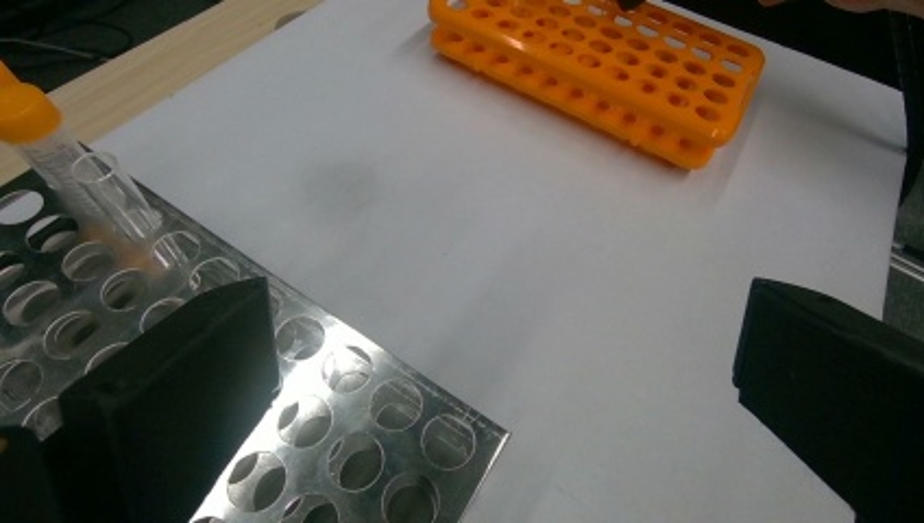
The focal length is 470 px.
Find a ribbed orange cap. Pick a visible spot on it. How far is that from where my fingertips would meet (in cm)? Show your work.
Where the fingertips would meet: pixel (502, 293), depth ≈ 11.4 cm
Ribbed orange cap: pixel (29, 114), depth ≈ 16.4 cm
Forward = object depth - fingertip depth = 16.4 - 11.4 = 5.0 cm
Right of the fingertips ≈ -16.1 cm
Down from the fingertips ≈ -5.9 cm
Distance = √(forward² + right² + down²) = √(5.0² + (-16.1)² + (-5.9)²) = 17.9 cm
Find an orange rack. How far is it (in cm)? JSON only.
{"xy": [652, 77], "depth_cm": 33.6}
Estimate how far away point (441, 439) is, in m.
0.171
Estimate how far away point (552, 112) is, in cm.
37.7
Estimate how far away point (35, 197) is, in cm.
21.0
